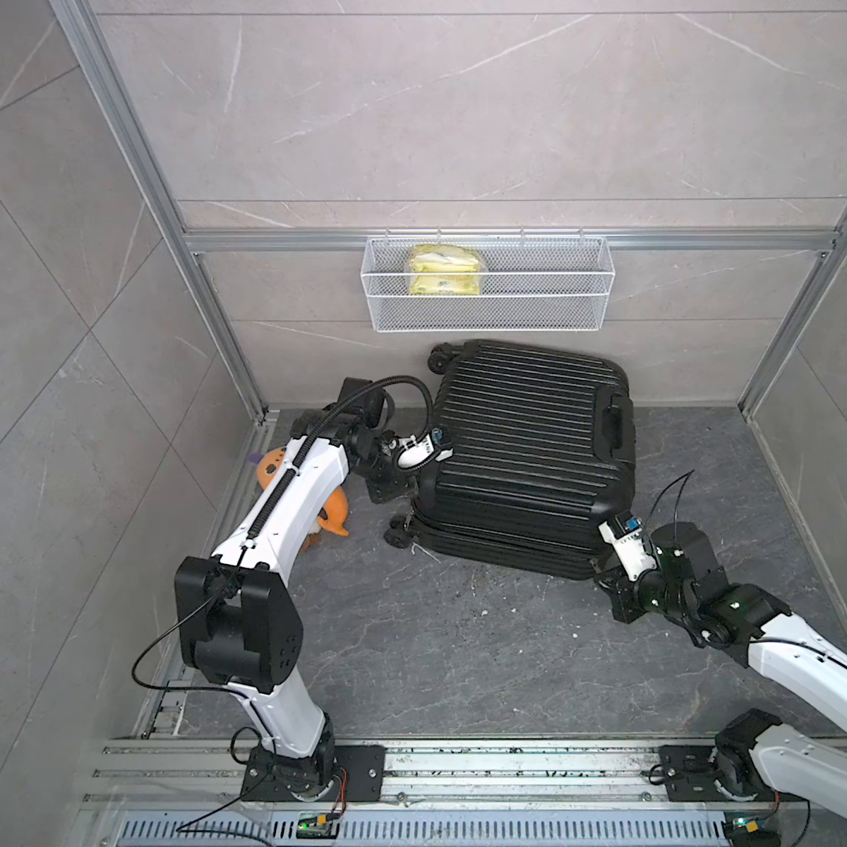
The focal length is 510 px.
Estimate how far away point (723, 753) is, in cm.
66.6
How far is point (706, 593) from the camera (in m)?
0.625
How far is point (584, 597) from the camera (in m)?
0.931
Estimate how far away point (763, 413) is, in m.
1.246
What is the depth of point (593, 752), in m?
0.781
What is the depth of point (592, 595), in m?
0.931
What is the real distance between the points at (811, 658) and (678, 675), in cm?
36.5
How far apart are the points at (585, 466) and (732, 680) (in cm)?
42.7
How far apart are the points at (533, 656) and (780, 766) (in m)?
0.372
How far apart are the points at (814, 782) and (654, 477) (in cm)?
62.4
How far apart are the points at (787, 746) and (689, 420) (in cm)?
74.5
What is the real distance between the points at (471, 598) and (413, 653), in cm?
13.7
